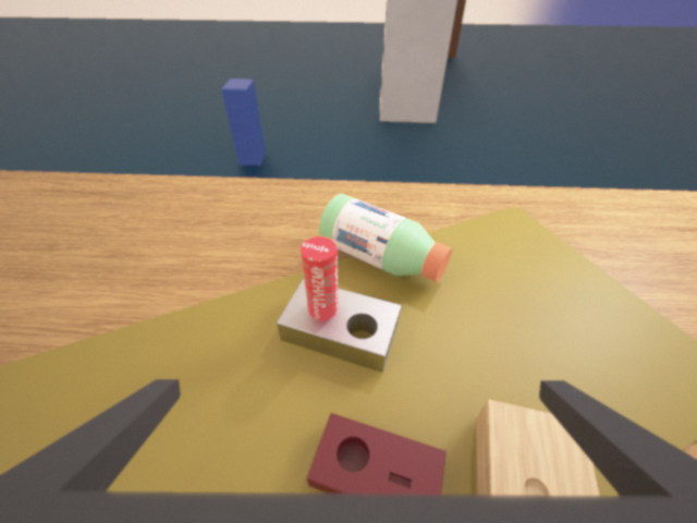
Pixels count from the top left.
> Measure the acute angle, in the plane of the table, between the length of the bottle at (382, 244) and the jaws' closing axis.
33 deg
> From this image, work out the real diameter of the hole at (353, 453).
18 millimetres
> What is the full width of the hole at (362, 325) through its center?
22 millimetres
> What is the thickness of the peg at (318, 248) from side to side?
22 millimetres
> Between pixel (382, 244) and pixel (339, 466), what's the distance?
160 millimetres
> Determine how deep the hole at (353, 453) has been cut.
11 millimetres
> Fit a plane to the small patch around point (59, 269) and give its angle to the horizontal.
0 deg
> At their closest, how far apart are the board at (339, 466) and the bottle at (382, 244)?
123 millimetres
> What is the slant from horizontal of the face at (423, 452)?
0 deg
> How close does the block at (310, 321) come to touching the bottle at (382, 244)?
35 millimetres
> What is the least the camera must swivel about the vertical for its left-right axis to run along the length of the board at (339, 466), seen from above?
18 deg
